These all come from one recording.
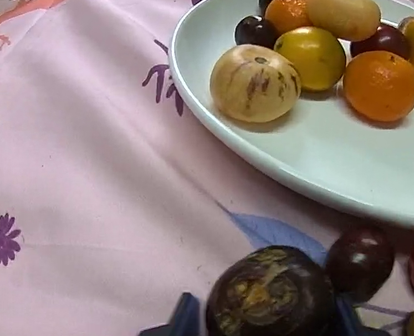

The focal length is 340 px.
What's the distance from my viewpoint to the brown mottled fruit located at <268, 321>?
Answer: Depth: 9.4 cm.
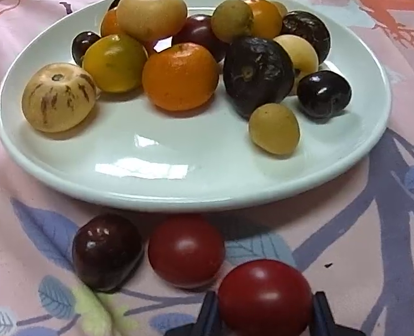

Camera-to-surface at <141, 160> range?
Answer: Around 18.0 cm.
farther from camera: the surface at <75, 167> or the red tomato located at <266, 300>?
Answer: The surface at <75, 167> is further away.
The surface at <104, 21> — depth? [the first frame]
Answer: Estimated at 27.6 cm.
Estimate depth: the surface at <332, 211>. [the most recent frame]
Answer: Somewhere near 16.4 cm.
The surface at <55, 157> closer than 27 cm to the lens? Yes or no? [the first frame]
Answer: yes
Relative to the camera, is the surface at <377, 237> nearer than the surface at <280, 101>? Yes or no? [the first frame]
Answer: yes
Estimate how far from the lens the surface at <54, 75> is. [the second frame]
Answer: Close to 18.0 cm.
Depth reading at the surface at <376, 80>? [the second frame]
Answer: Depth: 19.9 cm.
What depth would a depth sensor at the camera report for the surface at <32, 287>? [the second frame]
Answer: Estimated at 13.6 cm.
